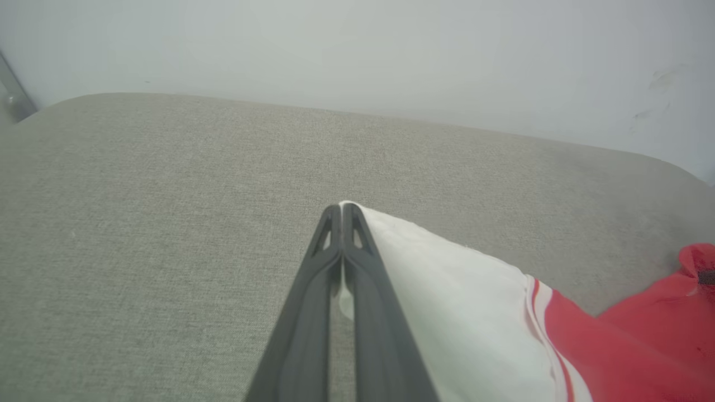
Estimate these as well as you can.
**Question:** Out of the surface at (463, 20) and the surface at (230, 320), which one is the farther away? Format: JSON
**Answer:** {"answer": "surface at (463, 20)"}

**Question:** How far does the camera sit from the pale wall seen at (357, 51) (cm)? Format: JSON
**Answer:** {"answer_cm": 52.0}

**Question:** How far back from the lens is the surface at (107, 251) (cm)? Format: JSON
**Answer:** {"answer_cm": 19.2}

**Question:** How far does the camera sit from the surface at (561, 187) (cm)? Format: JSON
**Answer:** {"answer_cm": 32.9}

